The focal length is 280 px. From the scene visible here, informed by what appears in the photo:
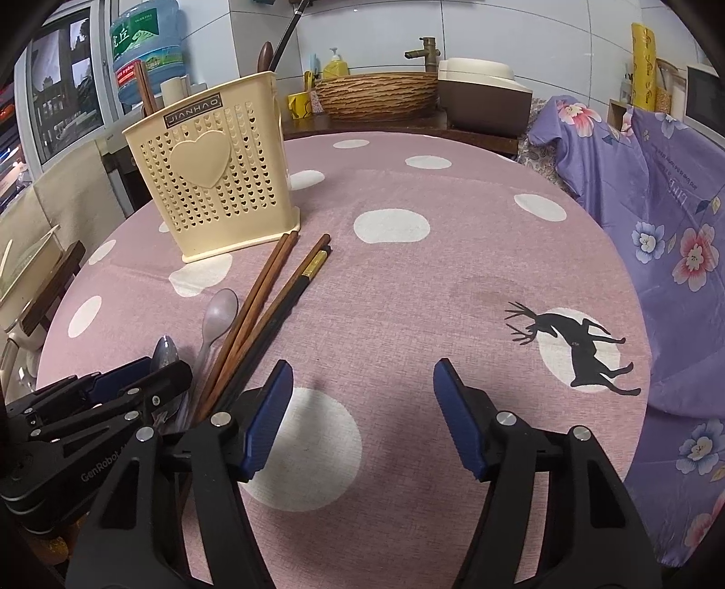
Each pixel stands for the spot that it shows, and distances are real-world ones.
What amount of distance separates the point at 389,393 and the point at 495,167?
378mm

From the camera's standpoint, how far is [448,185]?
0.314 m

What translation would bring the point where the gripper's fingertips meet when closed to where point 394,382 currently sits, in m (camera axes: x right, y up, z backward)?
(0.016, -0.011, -0.014)

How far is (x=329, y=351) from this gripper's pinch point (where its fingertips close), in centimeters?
3.8

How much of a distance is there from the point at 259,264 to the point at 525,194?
12.52 inches

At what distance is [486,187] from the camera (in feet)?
1.008

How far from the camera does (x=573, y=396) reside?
4.66 inches

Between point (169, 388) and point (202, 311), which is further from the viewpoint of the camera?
point (202, 311)

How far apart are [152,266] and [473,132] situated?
2.211 ft

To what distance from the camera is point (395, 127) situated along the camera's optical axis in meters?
0.586

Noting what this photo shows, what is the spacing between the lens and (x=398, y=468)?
0.110 m

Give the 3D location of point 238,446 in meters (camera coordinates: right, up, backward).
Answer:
(-0.035, -0.044, -0.064)

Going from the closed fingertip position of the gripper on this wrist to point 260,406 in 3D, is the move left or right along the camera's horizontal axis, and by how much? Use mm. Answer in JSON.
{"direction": "left", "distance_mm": 34}

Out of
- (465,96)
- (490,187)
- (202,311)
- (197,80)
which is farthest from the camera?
(197,80)

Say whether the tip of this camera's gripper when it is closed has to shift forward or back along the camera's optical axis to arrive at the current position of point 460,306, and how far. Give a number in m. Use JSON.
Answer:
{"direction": "forward", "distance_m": 0.047}

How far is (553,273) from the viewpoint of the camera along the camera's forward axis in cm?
19.0

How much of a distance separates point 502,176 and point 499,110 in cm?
28.8

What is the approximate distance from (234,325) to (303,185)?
238 millimetres

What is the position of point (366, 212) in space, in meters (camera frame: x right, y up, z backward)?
(0.003, 0.081, -0.275)

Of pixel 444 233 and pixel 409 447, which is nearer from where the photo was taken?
pixel 409 447

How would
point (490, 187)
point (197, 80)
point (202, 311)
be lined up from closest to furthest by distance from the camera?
point (202, 311) → point (490, 187) → point (197, 80)

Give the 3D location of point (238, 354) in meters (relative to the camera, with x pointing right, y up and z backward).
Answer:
(-0.076, -0.038, -0.155)

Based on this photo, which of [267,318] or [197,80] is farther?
[197,80]

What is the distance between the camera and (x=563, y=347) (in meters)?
0.142

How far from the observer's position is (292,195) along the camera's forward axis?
326mm

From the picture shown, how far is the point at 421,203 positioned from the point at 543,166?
0.493m

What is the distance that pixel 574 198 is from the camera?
47.5cm
